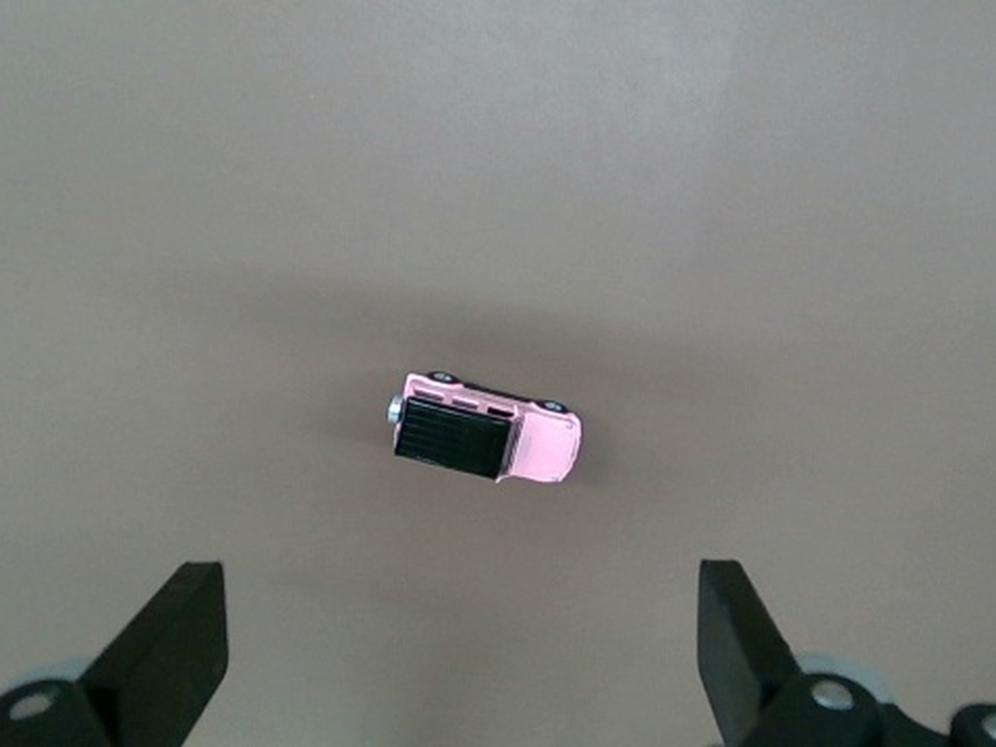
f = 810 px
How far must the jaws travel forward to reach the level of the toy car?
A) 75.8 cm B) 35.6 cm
B) 35.6 cm
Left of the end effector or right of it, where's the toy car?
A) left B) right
A) left
